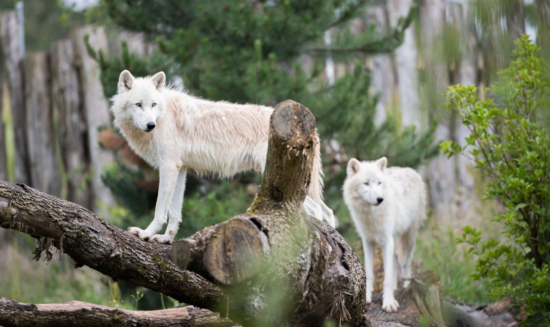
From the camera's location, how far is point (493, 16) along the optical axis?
4395mm

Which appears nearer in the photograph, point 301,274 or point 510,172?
point 301,274

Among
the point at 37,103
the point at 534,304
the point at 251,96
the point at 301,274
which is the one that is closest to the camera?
the point at 301,274

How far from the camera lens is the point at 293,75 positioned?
63.8 feet

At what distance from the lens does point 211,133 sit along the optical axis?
9727 mm

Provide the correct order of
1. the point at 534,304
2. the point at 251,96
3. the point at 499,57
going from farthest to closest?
the point at 251,96 → the point at 534,304 → the point at 499,57

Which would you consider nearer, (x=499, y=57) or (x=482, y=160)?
(x=499, y=57)

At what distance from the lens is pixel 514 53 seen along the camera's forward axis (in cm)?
631

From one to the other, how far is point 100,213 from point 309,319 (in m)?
19.5

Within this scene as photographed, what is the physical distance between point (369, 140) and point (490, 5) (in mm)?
15729

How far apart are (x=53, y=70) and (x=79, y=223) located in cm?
2066

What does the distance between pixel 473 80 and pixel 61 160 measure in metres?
12.0

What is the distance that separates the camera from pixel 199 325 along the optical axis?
8664 mm

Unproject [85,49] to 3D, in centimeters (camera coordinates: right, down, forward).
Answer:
(-510, -305, 2598)

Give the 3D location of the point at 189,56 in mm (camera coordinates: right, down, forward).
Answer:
(-1755, -2184, 19781)

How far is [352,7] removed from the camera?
2131 cm

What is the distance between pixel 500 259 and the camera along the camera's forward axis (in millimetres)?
15195

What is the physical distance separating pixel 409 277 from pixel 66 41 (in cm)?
1519

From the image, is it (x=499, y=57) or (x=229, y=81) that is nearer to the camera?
(x=499, y=57)

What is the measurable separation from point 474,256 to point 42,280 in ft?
38.0

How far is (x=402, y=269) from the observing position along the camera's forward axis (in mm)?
15000

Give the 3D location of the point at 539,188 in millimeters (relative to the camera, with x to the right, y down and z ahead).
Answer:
(2677, 249, 9781)

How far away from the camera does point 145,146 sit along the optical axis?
9.62 m
